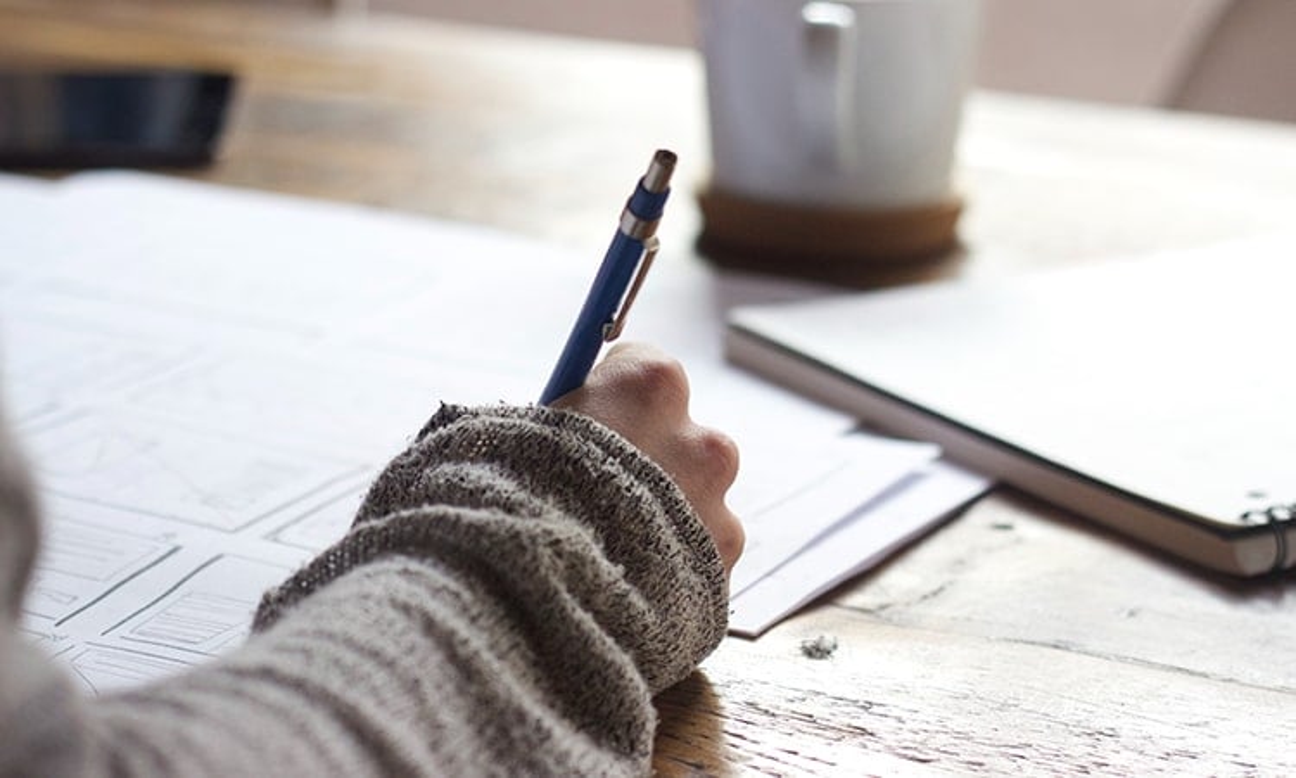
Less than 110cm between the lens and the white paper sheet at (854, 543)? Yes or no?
Yes.
